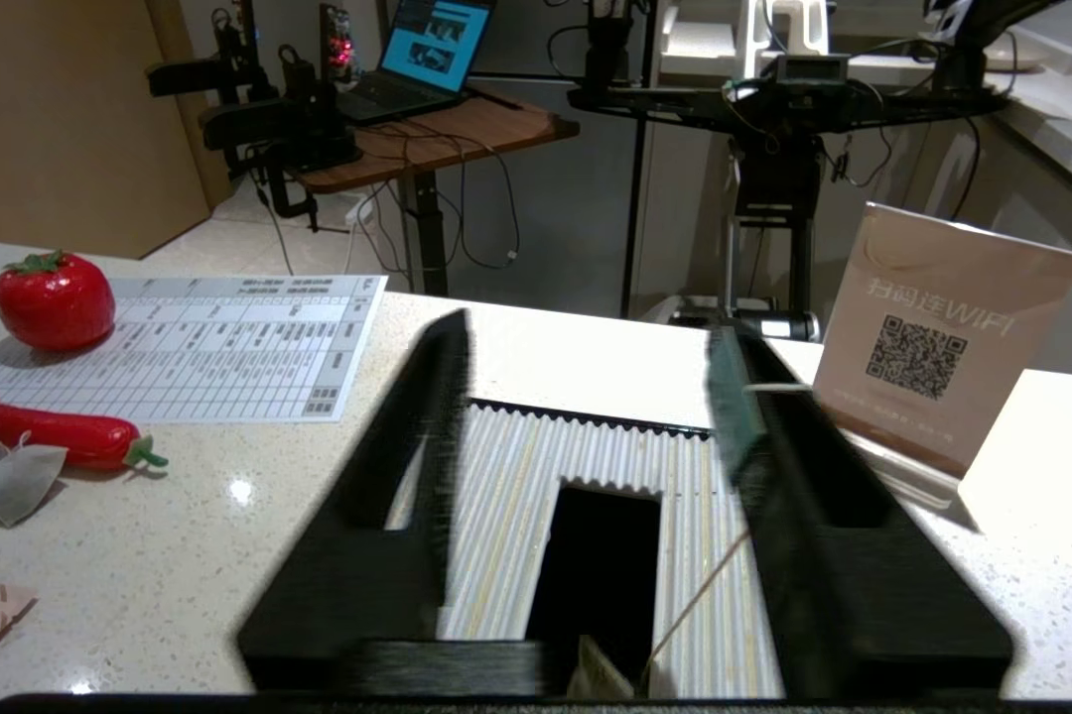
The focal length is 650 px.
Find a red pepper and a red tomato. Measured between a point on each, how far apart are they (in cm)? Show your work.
Red pepper: pixel (104, 442), depth ≈ 38.7 cm
Red tomato: pixel (52, 289), depth ≈ 47.6 cm
Gap across the image ≈ 14.4 cm
Depth gap = 47.6 - 38.7 = 8.9 cm
Distance = sqrt(gap across the image^2 + depth gap^2) = sqrt(14.4^2 + 8.9^2) = 16.9 cm
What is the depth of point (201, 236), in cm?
248.3
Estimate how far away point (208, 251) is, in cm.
240.1
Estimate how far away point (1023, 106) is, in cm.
110.7
